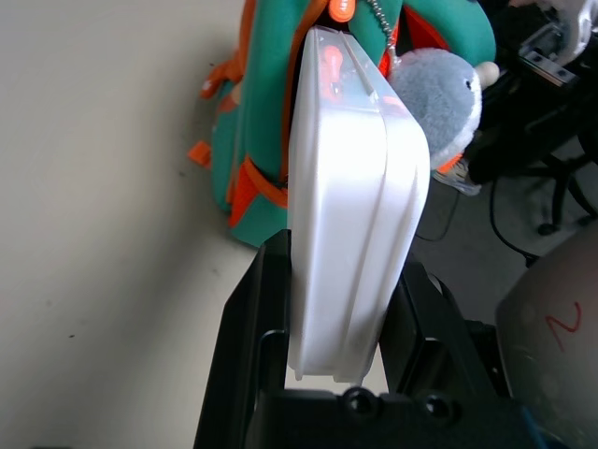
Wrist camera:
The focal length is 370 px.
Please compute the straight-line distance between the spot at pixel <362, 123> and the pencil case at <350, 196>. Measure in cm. Close to 1.6 cm.
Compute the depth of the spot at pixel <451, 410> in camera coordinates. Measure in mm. Roughly 61 mm from the viewpoint.
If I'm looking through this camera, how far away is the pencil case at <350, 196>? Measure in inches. That's 3.1 in.
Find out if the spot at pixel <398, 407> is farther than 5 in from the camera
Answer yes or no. no
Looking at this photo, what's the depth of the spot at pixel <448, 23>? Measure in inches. About 8.8 in from the camera.
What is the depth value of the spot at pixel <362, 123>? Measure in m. Its depth is about 0.080 m.
